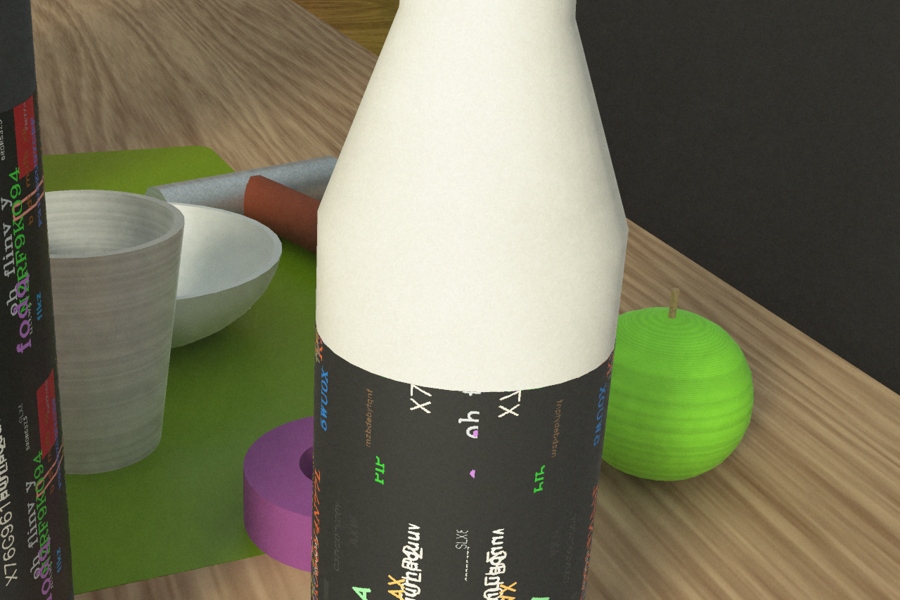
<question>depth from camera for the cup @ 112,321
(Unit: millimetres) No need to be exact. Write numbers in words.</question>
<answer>three hundred seventy-five millimetres</answer>
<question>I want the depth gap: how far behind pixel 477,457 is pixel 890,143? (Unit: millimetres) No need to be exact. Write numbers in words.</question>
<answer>five hundred twelve millimetres</answer>
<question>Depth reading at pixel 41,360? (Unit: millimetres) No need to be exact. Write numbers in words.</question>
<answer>two hundred forty-six millimetres</answer>
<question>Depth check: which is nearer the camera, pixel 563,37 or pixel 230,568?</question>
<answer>pixel 563,37</answer>
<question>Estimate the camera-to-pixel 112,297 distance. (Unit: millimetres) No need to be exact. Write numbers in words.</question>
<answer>three hundred seventy-one millimetres</answer>
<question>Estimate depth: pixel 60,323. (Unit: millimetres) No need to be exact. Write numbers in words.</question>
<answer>three hundred seventy millimetres</answer>
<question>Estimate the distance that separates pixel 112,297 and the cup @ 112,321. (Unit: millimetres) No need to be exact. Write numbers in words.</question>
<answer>nine millimetres</answer>
